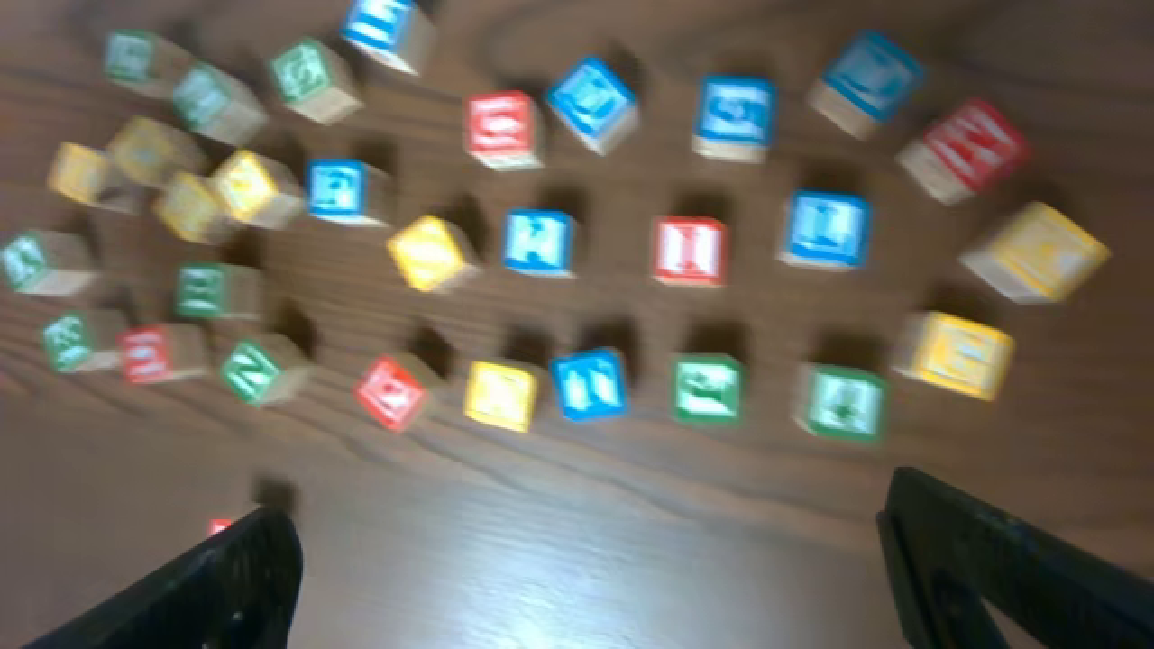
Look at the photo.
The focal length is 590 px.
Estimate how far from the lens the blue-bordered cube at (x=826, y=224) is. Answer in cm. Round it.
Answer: 27
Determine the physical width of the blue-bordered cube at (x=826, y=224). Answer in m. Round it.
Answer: 0.04
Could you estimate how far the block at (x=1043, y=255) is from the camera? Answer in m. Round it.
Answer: 0.25
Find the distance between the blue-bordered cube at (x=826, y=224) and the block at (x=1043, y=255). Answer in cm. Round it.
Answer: 9
